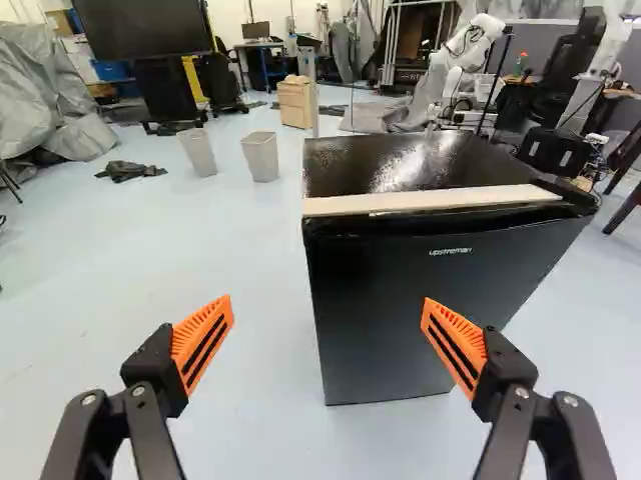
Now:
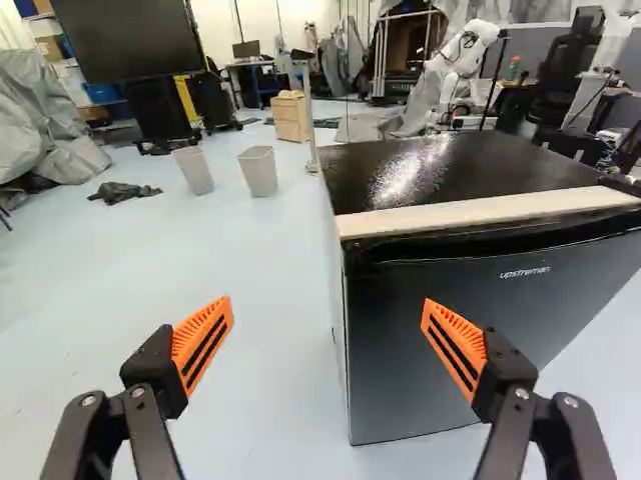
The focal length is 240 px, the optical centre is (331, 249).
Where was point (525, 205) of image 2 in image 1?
[456, 197]
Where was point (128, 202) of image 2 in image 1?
[134, 181]
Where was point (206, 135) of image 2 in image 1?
[212, 117]
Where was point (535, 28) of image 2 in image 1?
[544, 24]
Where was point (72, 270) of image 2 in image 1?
[81, 242]
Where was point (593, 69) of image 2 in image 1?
[590, 71]
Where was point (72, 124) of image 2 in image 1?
[81, 101]
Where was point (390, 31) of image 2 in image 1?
[402, 18]
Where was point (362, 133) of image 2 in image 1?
[365, 123]
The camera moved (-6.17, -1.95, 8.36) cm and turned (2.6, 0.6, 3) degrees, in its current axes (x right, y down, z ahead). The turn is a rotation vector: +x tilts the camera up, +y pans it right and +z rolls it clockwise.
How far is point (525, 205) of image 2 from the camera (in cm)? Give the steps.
In image 1: (456, 197)
Lens distortion: small
Corrected for the turn = (456, 197) rotated by (-2.6, -0.6, -3) degrees = (449, 202)
Parallax in x = 449 - 525 = -76 px
Pixels from centre = 449 - 331 = 118 px
Depth = (focal length * move right - pixels from centre * move ahead) / parallax = (240 * (-6.17) - 118 * 8.36) / (-76) = (-1480.8 - 986.48) / (-76) = -2467.28 / (-76) = 32.5 cm
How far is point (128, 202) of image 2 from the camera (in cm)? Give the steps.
In image 1: (134, 181)
Lens distortion: small
Corrected for the turn = (134, 181) rotated by (-2.6, -0.6, -3) degrees = (129, 202)
Parallax in x = 129 - 128 = 1 px, too small to triangulate
Depth by eye: about 231.1 cm
